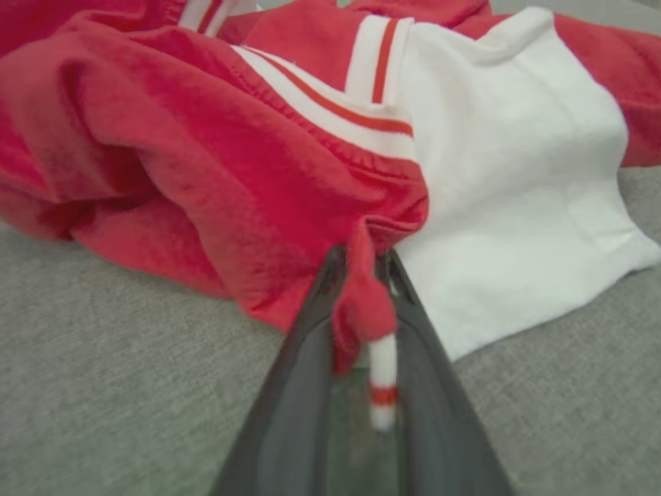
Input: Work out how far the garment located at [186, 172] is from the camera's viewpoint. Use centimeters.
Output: Looks like 8.9 centimeters.
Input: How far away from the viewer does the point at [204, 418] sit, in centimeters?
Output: It's about 8.5 centimeters away.
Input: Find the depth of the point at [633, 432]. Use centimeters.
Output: Roughly 8.3 centimeters.
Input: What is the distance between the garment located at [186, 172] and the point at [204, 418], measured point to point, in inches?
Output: Around 2.4 inches.
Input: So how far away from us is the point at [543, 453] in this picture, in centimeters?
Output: I'd say 8.1 centimeters.
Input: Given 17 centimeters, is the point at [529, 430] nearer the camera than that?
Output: Yep
